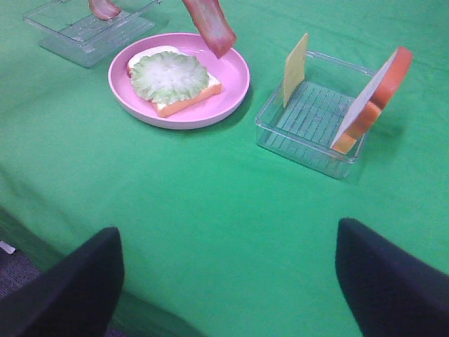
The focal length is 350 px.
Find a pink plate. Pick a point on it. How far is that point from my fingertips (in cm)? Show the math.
Where the fingertips would meet: at (225, 246), depth: about 12.0 cm
Pink plate: at (231, 69), depth: about 55.9 cm
Ahead = object depth - fingertip depth = 55.9 - 12.0 = 43.9 cm
Right of the fingertips: about 1.2 cm
Down from the fingertips: about -16.8 cm
Straight-line distance = sqrt(ahead^2 + right^2 + down^2) = sqrt(43.9^2 + 1.2^2 + (-16.8)^2) = 47.0 cm
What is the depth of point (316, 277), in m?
0.361
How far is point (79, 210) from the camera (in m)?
0.392
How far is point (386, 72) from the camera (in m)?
0.385
